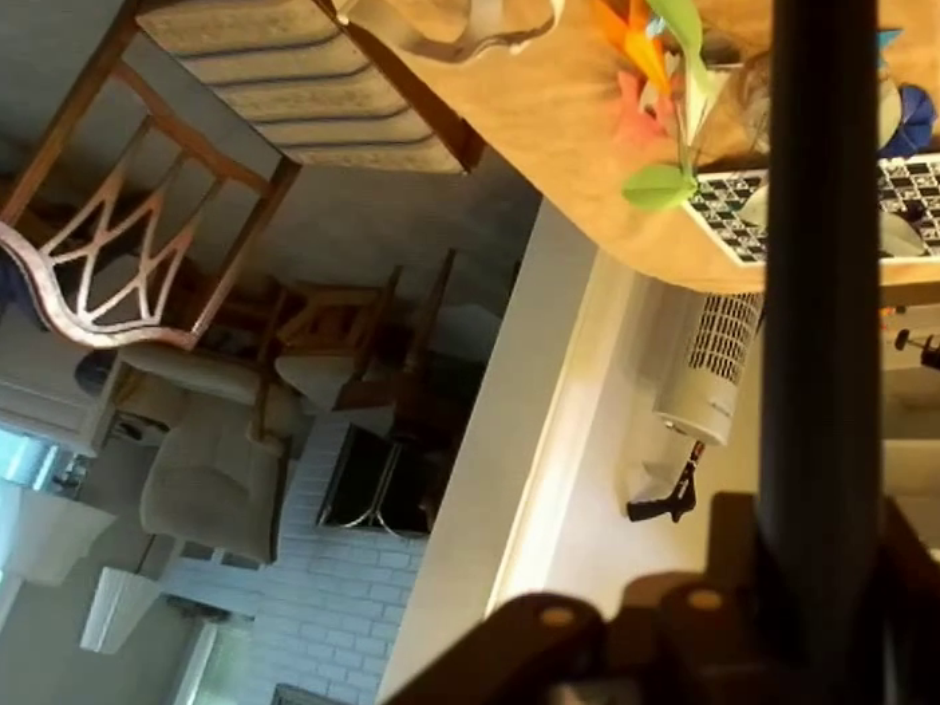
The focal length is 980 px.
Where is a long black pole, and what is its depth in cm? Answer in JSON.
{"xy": [818, 485], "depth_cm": 13.8}
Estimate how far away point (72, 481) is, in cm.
377.4
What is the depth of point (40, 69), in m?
2.516
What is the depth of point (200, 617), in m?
4.347
